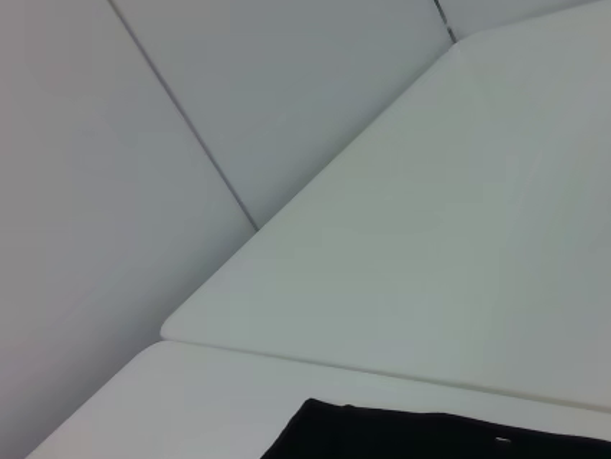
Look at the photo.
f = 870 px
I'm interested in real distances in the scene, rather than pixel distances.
The distance of pixel x=286, y=153 from pixel x=390, y=259 is about 31.8 cm.
The distance of pixel x=424, y=256 from pixel x=155, y=194 is about 34.4 cm.
The distance of pixel x=174, y=207 from pixel x=212, y=15 is about 21.5 cm.
Of pixel x=174, y=207 and pixel x=390, y=259, the one farther from the camera is pixel x=174, y=207.
Between pixel x=155, y=194 and pixel x=184, y=423, the one more in the foreground is pixel x=184, y=423.
Pixel x=424, y=256 is at a depth of 72.4 cm.
Along the camera's viewing axis, pixel x=286, y=153 is 103.2 cm out.
In camera coordinates, pixel x=212, y=15 has a depth of 95.8 cm.
